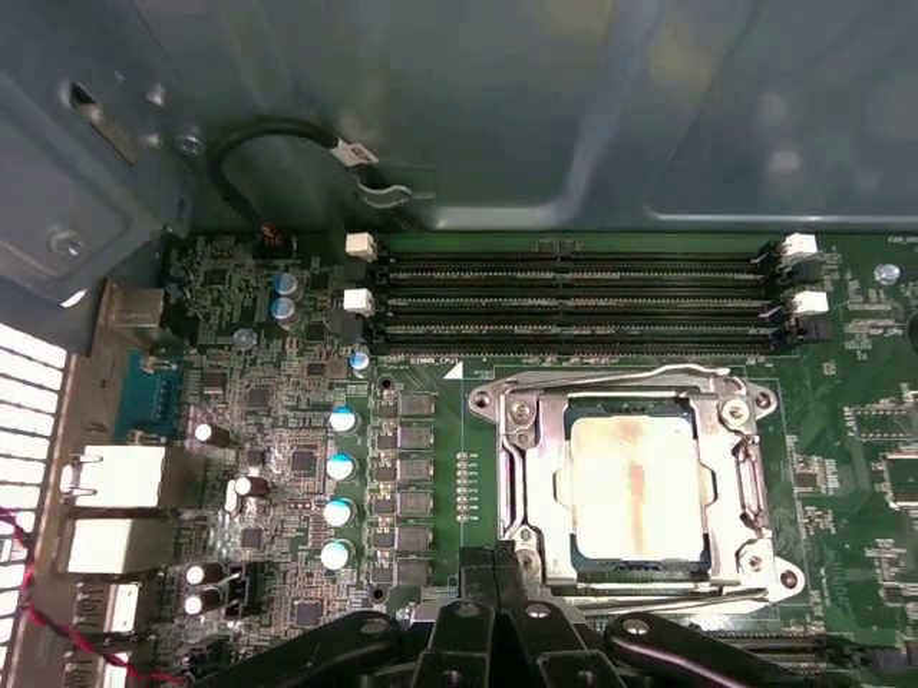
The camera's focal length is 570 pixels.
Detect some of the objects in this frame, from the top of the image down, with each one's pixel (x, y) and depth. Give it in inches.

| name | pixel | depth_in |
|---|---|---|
| black cable | [220, 148] | 6.0 |
| black RAM slot | [517, 261] | 7.9 |
| blue-topped capacitor | [286, 284] | 7.6 |
| blue-topped capacitor | [283, 310] | 7.5 |
| black RAM slot | [524, 317] | 7.7 |
| black RAM slot | [445, 344] | 7.6 |
| blue-topped capacitor | [359, 361] | 7.3 |
| blue-topped capacitor | [343, 420] | 7.1 |
| blue-topped capacitor | [339, 466] | 6.9 |
| green motherboard | [352, 492] | 7.1 |
| blue-topped capacitor | [339, 512] | 6.8 |
| blue-topped capacitor | [339, 553] | 6.6 |
| red wire | [78, 641] | 5.2 |
| black RAM slot | [772, 644] | 6.6 |

